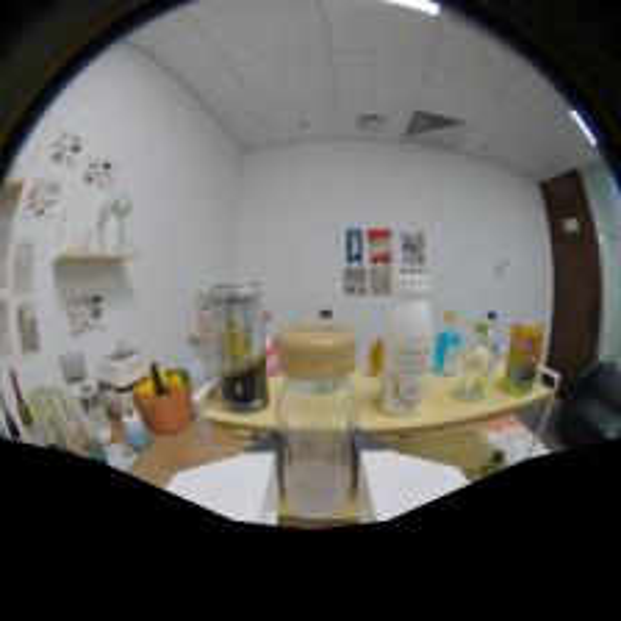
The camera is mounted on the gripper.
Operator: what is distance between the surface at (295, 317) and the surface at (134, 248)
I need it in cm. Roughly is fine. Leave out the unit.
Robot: 144
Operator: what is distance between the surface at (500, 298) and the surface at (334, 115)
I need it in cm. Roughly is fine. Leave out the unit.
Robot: 224
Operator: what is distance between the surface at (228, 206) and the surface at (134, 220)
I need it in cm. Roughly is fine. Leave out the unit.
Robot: 110
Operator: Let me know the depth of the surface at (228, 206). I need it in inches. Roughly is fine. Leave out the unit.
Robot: 72
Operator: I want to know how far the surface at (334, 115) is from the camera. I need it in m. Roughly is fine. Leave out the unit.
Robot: 1.44
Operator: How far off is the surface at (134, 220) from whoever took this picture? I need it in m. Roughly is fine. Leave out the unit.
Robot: 0.83
